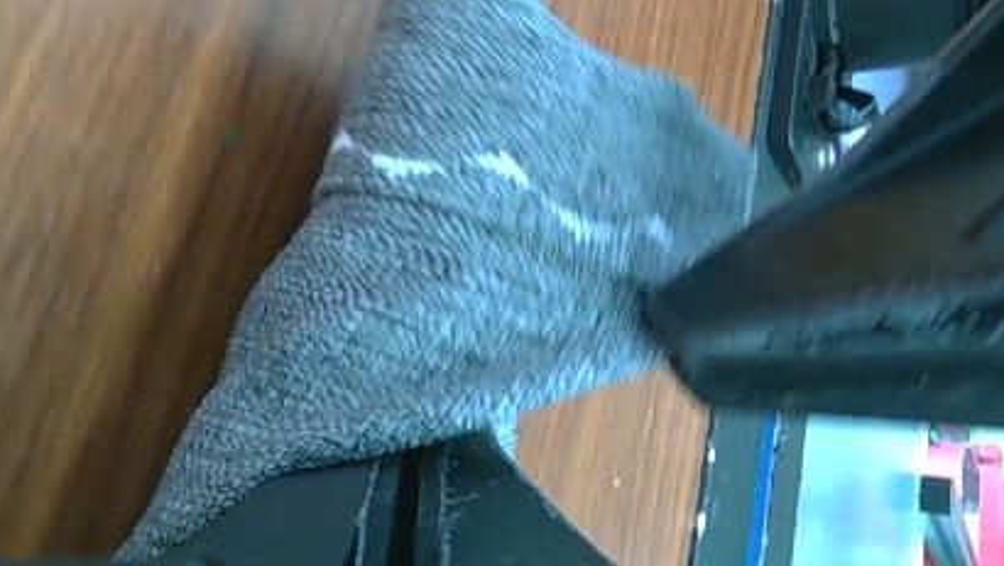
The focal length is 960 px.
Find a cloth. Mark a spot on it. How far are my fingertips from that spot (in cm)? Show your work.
Where the fingertips would meet: pixel (423, 379), depth: about 14.8 cm
Cloth: pixel (517, 177), depth: about 11.5 cm
Forward = object depth - fingertip depth = 11.5 - 14.8 = -3.3 cm
Right of the fingertips: about 1.3 cm
Down from the fingertips: about -3.0 cm
Total distance = sqrt(forward^2 + right^2 + down^2) = sqrt((-3.3)^2 + 1.3^2 + (-3.0)^2) = 4.6 cm
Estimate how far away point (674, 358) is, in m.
0.111
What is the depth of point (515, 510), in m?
0.087
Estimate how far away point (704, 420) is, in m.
0.327
